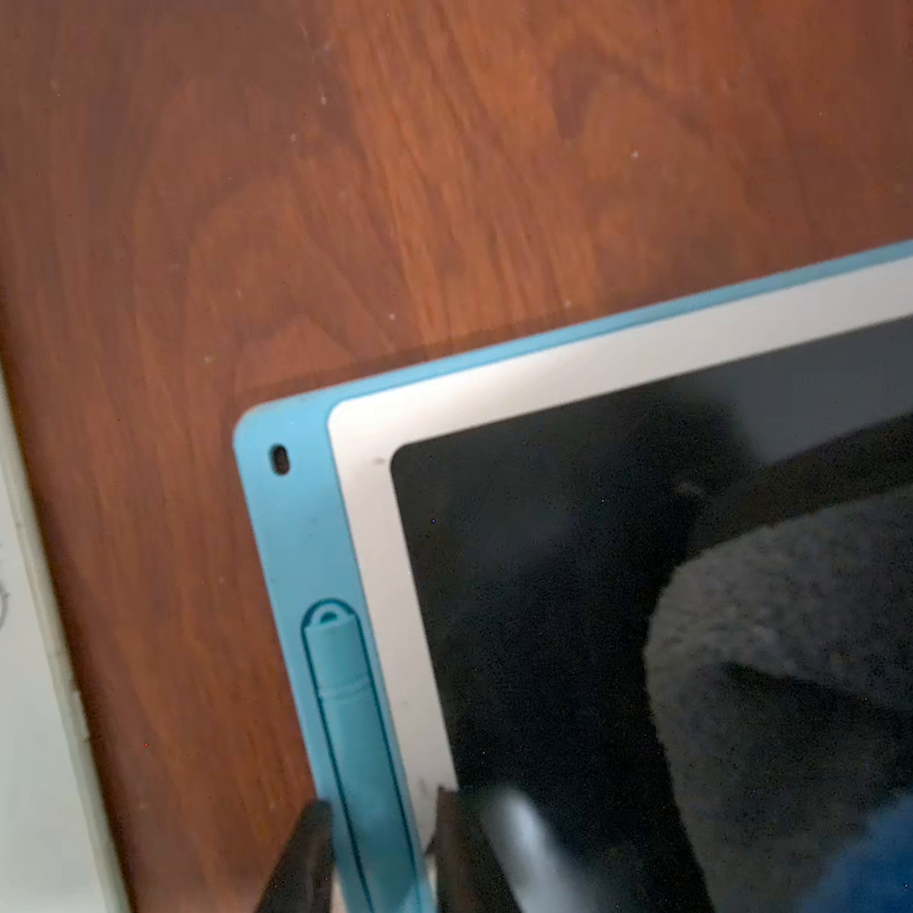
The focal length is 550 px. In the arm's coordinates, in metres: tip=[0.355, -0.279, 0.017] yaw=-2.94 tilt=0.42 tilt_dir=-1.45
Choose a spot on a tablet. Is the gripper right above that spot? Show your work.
Tablet: pixel (479, 494)
Where the gripper would land: (388, 808)
Offset right in the picture ~ 0.016 m
Offset up in the picture ~ 0.052 m
Picture right, in the arm's axes = (cos(yaw), sin(yaw)) = (cos(-2.94), sin(-2.94)) = (-0.980, -0.200)
Picture up, in the arm's axes = (-sin(yaw), cos(yaw)) = (0.200, -0.980)
Move = offset right * picture right + offset up * picture up = 0.016 * (-0.980, -0.200) + 0.052 * (0.200, -0.980) = (-0.005, -0.054) m
New position = tip + move = (0.355, -0.279) + (-0.005, -0.054) = (0.350, -0.333) m
Length of the move = sqrt((-0.005)**2 + (-0.054)**2) = 0.054 m
Lined up (within 0.02 m)? 0.054 >= 0.02, so no
